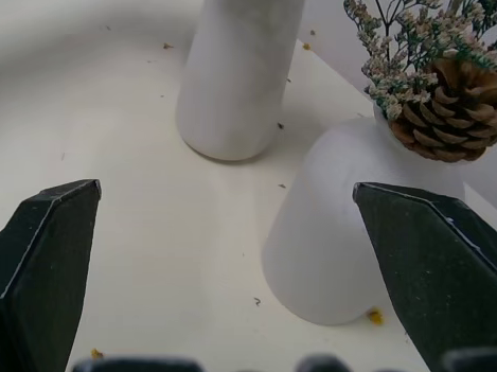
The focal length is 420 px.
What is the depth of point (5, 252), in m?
0.064
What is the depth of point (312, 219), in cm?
21.2
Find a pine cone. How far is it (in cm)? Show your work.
Location: (451, 108)
Endpoints: (423, 156), (489, 70)
Span in pixels = √((489 − 423)² + (156 − 70)²) = 108 px
True span ≈ 3.6 cm
Depth = focal length × true span ÷ span in pixels = 420 × 3.6 ÷ 108 = 14.0 cm
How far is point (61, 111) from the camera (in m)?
0.337
